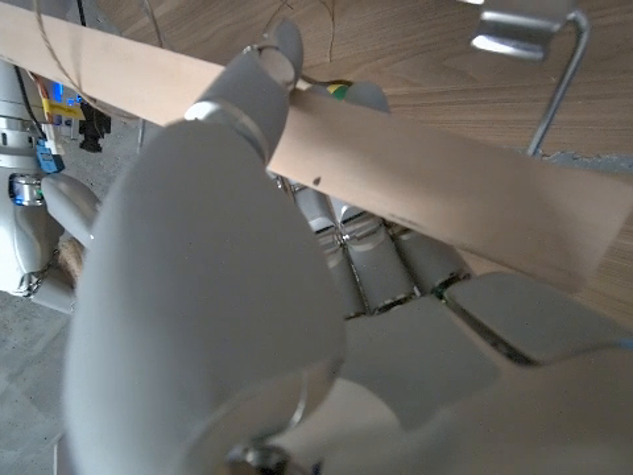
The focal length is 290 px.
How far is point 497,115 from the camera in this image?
31.2cm

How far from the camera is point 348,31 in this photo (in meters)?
0.340

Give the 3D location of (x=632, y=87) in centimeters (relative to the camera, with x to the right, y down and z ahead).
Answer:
(23.4, -10.2, 23.9)

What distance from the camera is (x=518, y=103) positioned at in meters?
0.292

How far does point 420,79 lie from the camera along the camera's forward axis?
1.093 feet

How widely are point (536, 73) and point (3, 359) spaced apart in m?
1.145

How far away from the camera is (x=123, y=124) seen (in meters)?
0.753

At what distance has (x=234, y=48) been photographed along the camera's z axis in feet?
1.592

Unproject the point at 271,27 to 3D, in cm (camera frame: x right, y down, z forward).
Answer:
(-6.4, -26.3, 40.3)

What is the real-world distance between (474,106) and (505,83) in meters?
0.035

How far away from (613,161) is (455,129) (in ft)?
0.449

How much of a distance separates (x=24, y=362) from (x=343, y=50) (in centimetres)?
101.7

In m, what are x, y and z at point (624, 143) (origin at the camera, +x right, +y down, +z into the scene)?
(0.258, -0.073, 0.268)

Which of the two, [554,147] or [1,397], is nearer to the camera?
[554,147]

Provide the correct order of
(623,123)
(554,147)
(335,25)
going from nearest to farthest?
(623,123) < (554,147) < (335,25)

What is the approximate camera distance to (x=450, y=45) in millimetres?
291

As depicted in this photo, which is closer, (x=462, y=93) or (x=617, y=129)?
(x=617, y=129)

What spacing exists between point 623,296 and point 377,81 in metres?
0.385

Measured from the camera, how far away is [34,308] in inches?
27.89

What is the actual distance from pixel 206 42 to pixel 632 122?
572 millimetres

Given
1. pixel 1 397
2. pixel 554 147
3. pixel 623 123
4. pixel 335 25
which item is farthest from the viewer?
pixel 1 397

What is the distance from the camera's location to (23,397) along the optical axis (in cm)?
73.2
